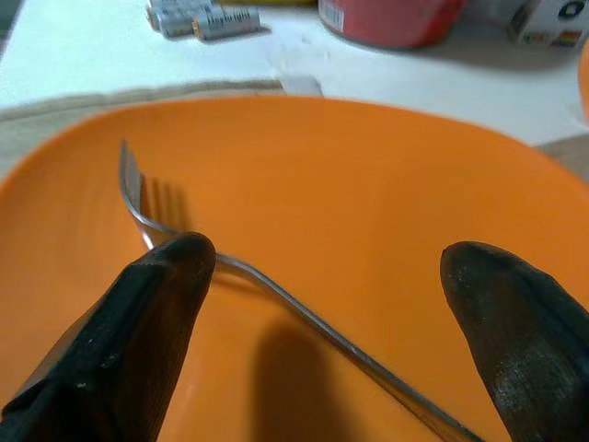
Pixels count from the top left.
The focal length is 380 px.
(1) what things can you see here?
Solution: there's a metal fork, an orange plate, some batteries, a red container, a small box partly in view, some cloth and two dark gripper fingers.
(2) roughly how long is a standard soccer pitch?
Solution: a standard soccer pitch is about 105 meters long.
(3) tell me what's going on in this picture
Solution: two dark gripper fingers are held over a metal fork lying on an orange plate, with some batteries and a red container on the white surface behind it.
(4) At what distance from the camera does the fork at (278, 291) appear? Tell me briefly.
Solution: The camera is 13 centimetres from the fork at (278, 291).
(5) If I'm looking through this camera, how far away is the spot at (541, 376)? Tell me briefly.
Solution: Close to 6 centimetres.
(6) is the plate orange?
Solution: yes, the plate is orange.
